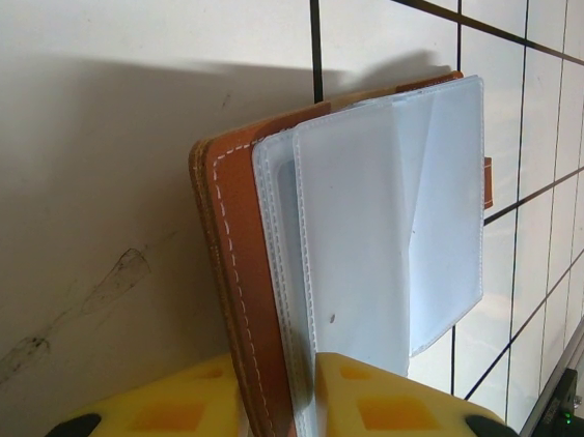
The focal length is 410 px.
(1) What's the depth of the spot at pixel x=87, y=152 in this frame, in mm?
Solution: 73 millimeters
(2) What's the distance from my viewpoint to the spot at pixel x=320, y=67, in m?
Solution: 0.118 meters
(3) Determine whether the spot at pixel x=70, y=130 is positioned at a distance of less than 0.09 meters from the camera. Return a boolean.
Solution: True
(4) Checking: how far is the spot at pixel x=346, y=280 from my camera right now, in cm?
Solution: 11.2 centimeters
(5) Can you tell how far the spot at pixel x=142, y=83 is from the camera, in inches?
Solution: 3.1 inches
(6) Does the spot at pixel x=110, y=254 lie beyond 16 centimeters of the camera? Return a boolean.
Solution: False
